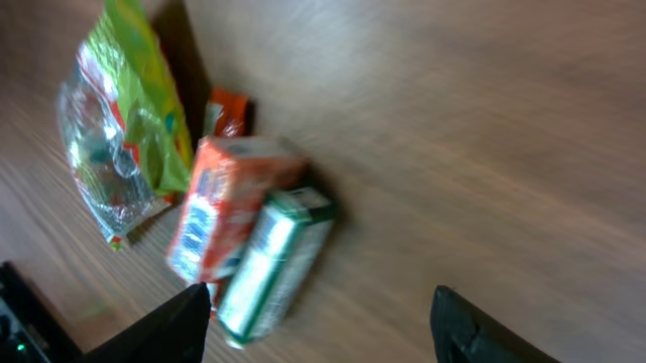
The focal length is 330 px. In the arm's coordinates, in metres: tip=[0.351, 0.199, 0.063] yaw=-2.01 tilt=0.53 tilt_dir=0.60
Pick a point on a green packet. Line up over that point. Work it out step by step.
Green packet: at (297, 216)
Going straight down, the gripper lands at: (390, 229)
Error right in the image: about -0.036 m
Error up in the image: about 0.010 m
Image right, in the arm's axes = (cos(yaw), sin(yaw)) = (cos(-2.01), sin(-2.01)) = (-0.425, -0.905)
Image up, in the arm's axes = (-sin(yaw), cos(yaw)) = (0.905, -0.425)
Move = error right * image right + error up * image up = -0.036 * (-0.425, -0.905) + 0.010 * (0.905, -0.425) = (0.024, 0.028) m
Target = tip + move = (0.351, 0.199) + (0.024, 0.028) = (0.375, 0.227) m
Length of the move = sqrt(0.024^2 + 0.028^2) = 0.037 m
Lined up already (within 0.02 m)? 0.037 >= 0.02, so no
